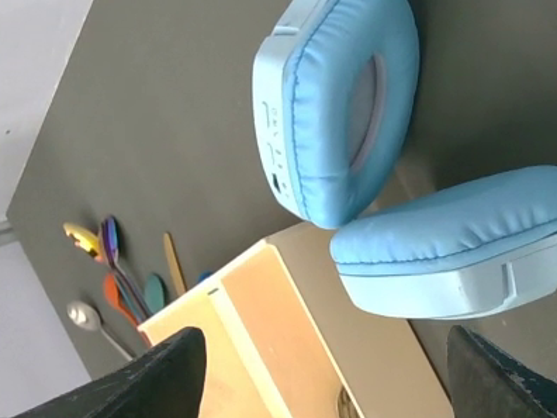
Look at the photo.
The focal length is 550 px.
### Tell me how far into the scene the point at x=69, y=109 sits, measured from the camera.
~62.6 centimeters

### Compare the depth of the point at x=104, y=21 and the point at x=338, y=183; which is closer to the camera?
the point at x=338, y=183

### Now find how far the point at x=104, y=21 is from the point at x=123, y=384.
~47.6 centimeters

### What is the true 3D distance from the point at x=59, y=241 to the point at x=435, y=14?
~64.4 centimeters

